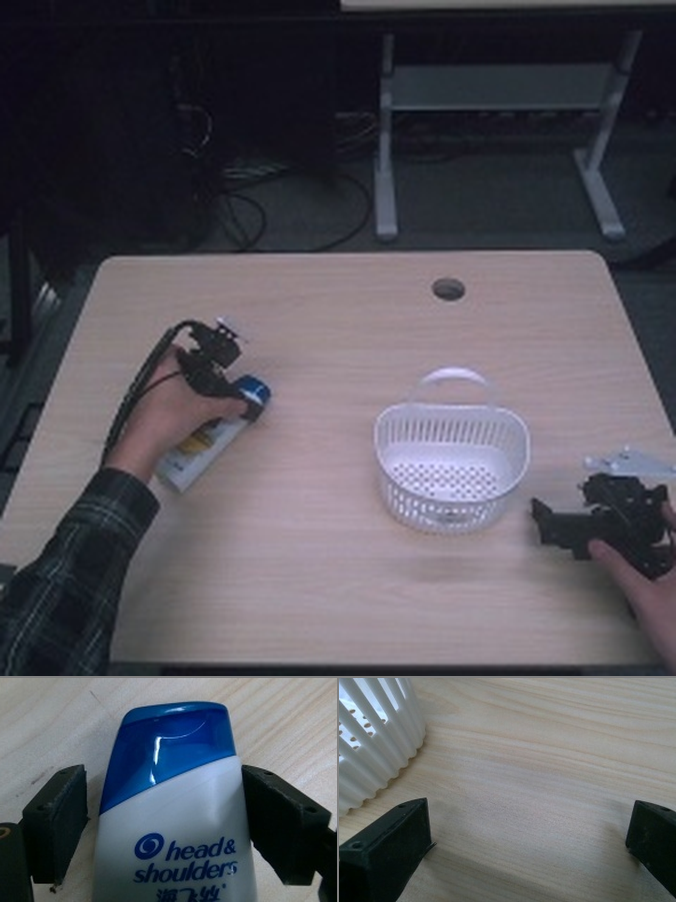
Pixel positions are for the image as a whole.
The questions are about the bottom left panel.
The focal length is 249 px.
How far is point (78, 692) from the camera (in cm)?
11.8
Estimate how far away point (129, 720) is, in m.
0.087
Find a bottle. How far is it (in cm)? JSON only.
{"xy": [178, 845], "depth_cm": 7.7}
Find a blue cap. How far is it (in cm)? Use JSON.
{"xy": [173, 744], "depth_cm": 8.3}
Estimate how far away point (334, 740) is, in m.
0.121
